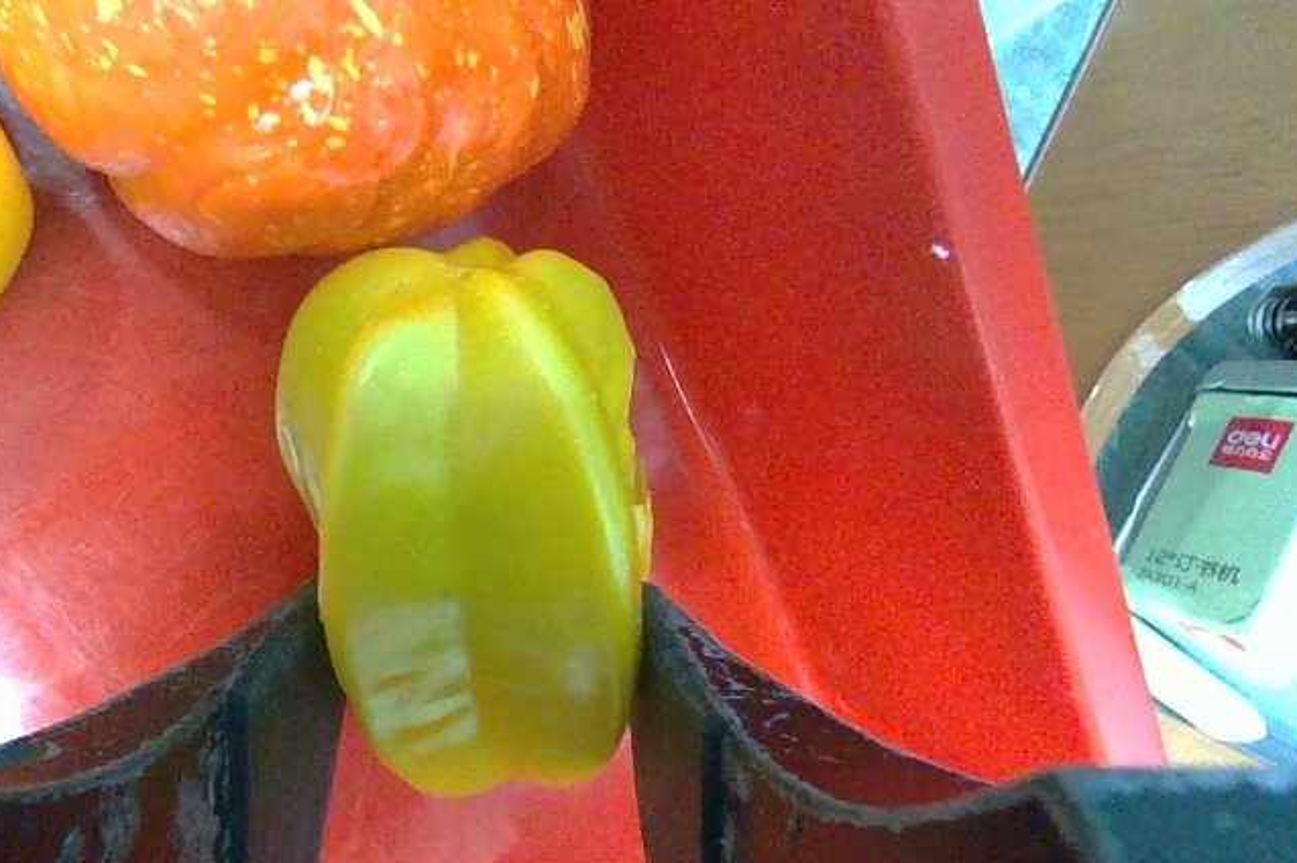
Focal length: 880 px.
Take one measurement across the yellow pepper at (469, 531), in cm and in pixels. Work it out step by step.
Physical span ≈ 7.1 cm
Opposite edges: (441, 255), (496, 781)
Apparent span = √((496 − 441)² + (781 − 255)²) = 529 px
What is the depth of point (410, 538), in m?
0.104
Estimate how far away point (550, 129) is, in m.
0.109
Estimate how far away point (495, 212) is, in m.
0.156
